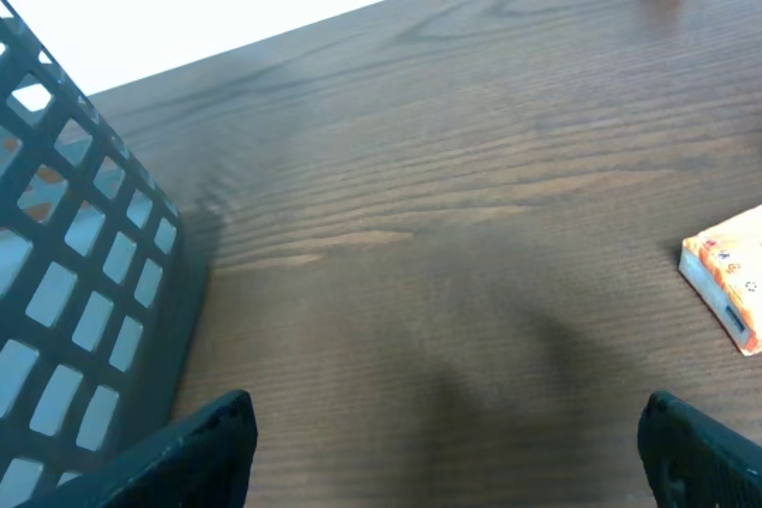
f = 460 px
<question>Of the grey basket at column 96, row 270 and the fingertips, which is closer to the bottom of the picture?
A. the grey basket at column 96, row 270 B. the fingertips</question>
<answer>B</answer>
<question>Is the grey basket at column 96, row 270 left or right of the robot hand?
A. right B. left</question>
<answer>B</answer>
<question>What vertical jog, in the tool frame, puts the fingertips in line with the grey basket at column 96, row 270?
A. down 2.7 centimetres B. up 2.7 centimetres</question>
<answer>A</answer>
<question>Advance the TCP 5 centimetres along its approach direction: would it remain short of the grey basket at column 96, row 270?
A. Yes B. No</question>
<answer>A</answer>
